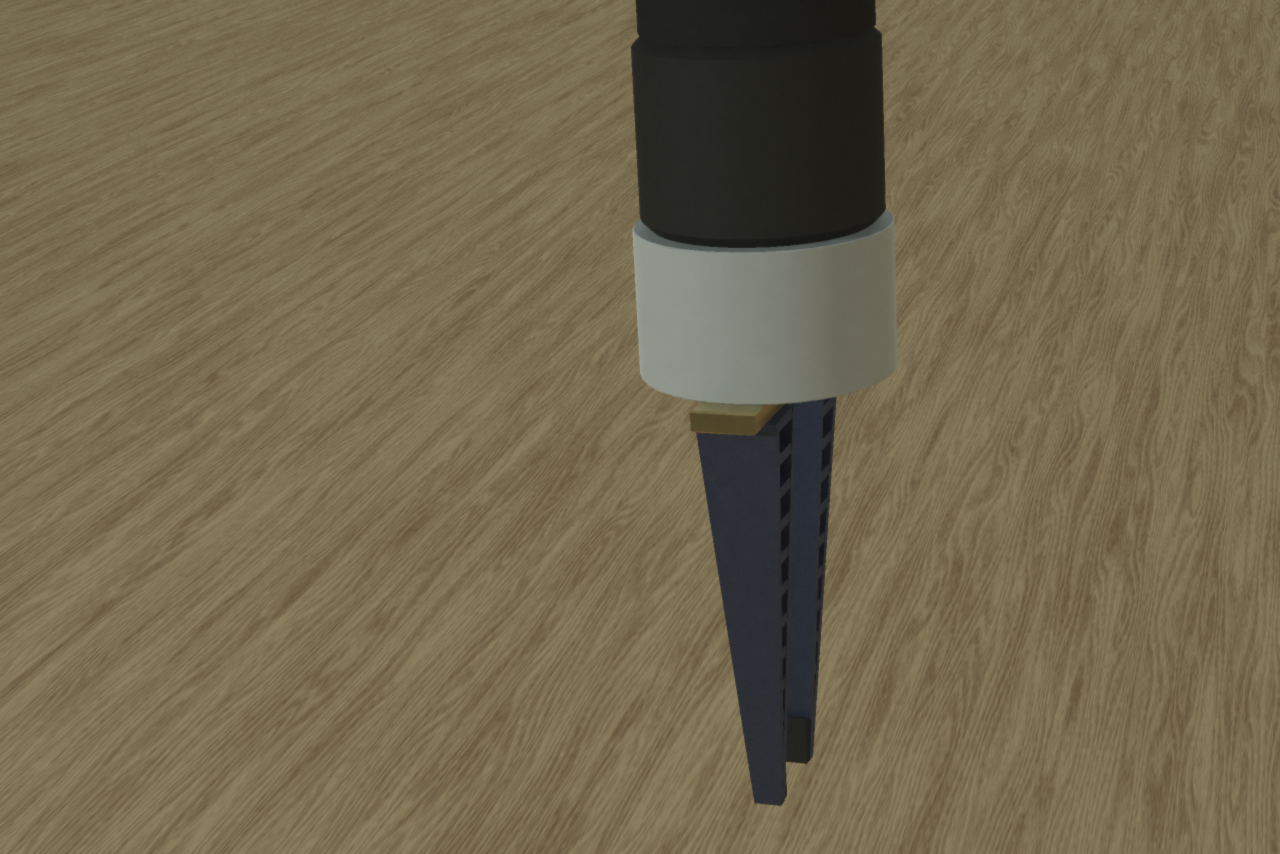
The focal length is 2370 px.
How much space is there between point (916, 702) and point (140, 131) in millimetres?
1681

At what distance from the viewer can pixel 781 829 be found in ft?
3.966

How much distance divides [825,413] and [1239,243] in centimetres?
173.5

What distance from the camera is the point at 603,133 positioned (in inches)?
109.31

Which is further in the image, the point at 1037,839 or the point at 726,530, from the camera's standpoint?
the point at 1037,839

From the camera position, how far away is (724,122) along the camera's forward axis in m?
0.606

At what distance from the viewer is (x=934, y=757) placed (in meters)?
1.285

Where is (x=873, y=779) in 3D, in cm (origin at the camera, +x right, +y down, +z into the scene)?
(12.4, 18.8, 126.1)

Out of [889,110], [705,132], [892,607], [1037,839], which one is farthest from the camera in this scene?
[889,110]

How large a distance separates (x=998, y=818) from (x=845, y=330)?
65.2cm

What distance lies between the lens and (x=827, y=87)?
0.606m

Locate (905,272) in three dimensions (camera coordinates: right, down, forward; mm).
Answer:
(248, -144, 2211)

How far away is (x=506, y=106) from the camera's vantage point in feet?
9.581

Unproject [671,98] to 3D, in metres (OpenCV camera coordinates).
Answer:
(0.008, -0.085, 0.612)

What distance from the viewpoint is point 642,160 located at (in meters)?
0.631

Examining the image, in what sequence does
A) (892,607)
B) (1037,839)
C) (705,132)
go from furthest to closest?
(892,607) > (1037,839) > (705,132)

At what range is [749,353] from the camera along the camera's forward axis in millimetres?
620

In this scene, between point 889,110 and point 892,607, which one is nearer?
point 892,607

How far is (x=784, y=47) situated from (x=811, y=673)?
7.68 inches

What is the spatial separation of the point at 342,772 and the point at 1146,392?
0.860 metres

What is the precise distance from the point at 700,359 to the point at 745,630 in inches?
3.22

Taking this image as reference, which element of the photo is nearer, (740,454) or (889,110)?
(740,454)

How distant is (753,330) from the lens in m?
0.618
